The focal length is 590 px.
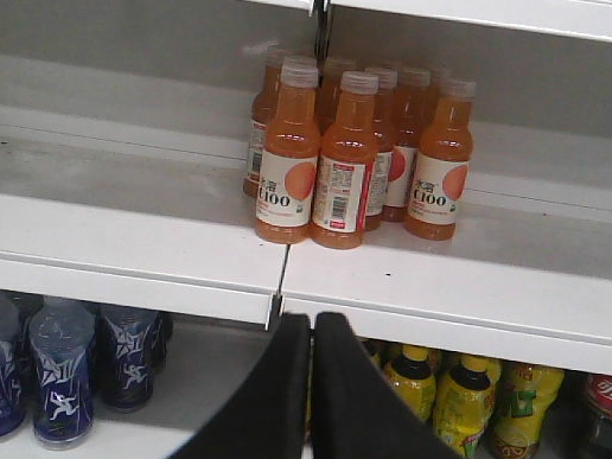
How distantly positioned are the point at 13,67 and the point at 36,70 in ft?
0.105

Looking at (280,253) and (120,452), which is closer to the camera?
(280,253)

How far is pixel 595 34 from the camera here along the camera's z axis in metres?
0.442

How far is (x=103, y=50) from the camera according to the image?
0.823m

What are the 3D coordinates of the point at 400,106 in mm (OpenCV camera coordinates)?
(114, -150, 709)

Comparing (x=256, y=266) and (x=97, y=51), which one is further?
(x=97, y=51)

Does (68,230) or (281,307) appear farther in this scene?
(68,230)

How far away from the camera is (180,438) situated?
78.3 centimetres

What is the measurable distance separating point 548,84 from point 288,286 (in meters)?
0.491

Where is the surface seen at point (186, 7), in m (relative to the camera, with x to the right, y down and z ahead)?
(-0.162, -0.302, 0.795)

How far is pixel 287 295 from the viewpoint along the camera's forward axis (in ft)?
1.883

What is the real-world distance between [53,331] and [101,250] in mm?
148

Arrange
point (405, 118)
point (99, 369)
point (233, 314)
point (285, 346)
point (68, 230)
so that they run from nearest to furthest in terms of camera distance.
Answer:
point (285, 346) < point (233, 314) < point (68, 230) < point (405, 118) < point (99, 369)

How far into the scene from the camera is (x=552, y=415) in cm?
88.0

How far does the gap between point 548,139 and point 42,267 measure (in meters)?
0.678

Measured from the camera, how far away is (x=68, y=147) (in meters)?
0.860

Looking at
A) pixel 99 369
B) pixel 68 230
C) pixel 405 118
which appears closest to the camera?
pixel 68 230

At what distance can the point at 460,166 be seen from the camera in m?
0.695

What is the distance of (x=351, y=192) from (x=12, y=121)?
53.9cm

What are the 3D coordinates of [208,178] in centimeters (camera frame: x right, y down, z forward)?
(-13.8, -7.2, 82.6)

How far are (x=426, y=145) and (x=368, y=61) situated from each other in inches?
7.06

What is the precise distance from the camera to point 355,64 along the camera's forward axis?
2.302 feet

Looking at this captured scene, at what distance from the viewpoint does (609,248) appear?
2.565 ft
